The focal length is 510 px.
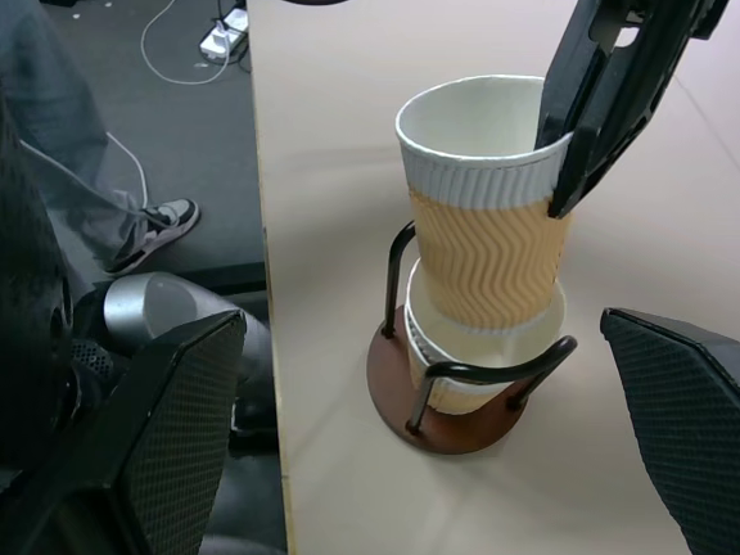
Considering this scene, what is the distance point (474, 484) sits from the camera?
0.983 ft

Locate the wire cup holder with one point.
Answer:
[461,409]

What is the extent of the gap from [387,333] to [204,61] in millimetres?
1531

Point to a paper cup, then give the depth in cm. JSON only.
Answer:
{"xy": [487, 211], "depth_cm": 16.6}

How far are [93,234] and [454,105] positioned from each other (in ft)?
3.426

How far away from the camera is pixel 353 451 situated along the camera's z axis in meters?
0.309

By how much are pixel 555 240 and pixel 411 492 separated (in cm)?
18.5

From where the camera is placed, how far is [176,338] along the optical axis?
0.267 feet

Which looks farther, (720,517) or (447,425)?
(447,425)

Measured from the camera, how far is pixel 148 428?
64mm

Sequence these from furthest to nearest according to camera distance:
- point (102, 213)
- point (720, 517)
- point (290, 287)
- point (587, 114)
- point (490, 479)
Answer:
1. point (102, 213)
2. point (290, 287)
3. point (490, 479)
4. point (587, 114)
5. point (720, 517)

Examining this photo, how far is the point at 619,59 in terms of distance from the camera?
0.150m

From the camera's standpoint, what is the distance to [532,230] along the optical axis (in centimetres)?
17.4

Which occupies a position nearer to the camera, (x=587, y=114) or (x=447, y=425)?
(x=587, y=114)

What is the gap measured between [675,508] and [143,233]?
1.239 m

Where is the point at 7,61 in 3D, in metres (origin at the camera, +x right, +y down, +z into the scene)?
(-0.535, -0.320, 0.738)

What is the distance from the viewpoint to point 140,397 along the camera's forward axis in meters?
0.067

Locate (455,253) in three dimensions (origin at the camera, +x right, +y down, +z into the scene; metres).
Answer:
(0.032, -0.009, 0.187)

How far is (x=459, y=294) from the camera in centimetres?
20.5
